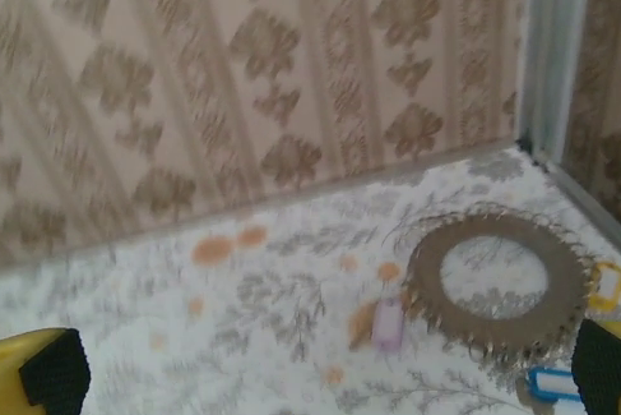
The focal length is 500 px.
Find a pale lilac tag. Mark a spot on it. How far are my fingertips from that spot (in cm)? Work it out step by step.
Where the fingertips would meet: pixel (330, 347), depth ≈ 9.3 cm
Pale lilac tag: pixel (387, 322), depth ≈ 38.7 cm
Ahead = object depth − fingertip depth = 38.7 − 9.3 = 29.4 cm
Right of the fingertips ≈ 4.8 cm
Down from the fingertips ≈ 9.2 cm
Total distance = √(ahead² + right² + down²) = √(29.4² + 4.8² + 9.2²) = 31.2 cm
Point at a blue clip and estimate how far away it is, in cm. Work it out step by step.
Pixel: (554, 382)
Opposite edges: (554, 368), (554, 401)
Apparent span = 401 − 368 = 33 px
Physical span ≈ 2.1 cm
Depth = focal length × physical span / apparent span = 500 × 2.1 / 33 = 31.8 cm
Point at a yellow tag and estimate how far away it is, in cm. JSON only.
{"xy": [602, 286], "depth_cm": 38.6}
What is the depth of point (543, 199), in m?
0.475
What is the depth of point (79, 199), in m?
0.523
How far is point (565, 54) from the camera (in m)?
0.504
